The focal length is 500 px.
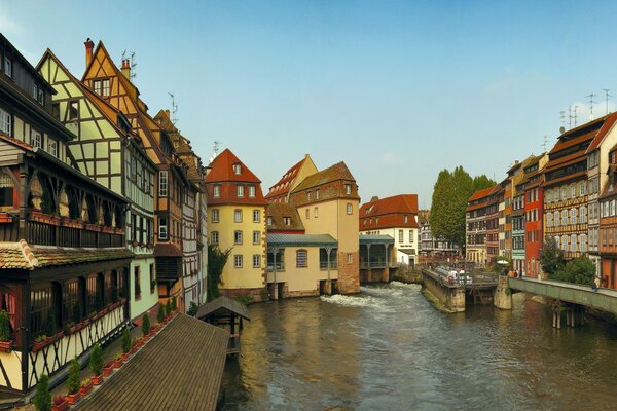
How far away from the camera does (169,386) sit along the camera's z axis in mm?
14422

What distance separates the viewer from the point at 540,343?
33.8 meters

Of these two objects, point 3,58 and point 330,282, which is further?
point 330,282

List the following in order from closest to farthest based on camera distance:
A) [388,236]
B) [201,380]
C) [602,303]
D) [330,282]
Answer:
[201,380]
[602,303]
[330,282]
[388,236]

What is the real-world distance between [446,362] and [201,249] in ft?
72.7

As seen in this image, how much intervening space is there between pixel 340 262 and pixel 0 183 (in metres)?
49.0

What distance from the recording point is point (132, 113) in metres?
31.2

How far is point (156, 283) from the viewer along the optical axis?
97.2 ft

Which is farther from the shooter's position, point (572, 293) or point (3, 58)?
point (572, 293)

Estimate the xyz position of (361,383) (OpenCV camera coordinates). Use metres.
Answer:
(2.68, 9.04, 25.56)

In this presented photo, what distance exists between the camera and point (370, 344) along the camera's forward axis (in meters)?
34.5

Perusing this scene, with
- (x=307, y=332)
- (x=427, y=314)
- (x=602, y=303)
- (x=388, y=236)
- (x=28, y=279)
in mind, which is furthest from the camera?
(x=388, y=236)

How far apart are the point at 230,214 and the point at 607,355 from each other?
36791 millimetres

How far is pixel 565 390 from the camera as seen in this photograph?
78.3 ft

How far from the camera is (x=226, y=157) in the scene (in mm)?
55969

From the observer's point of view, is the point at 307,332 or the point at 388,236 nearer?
the point at 307,332

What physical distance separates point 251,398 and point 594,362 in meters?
19.7

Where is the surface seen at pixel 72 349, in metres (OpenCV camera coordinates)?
(-7.37, 4.51, 15.75)

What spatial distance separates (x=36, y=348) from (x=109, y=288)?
768 centimetres

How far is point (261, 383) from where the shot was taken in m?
25.2

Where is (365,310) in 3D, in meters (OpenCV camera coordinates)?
(5.50, 10.16, 48.62)

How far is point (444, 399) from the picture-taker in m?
23.3

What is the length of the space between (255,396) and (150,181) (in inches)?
537
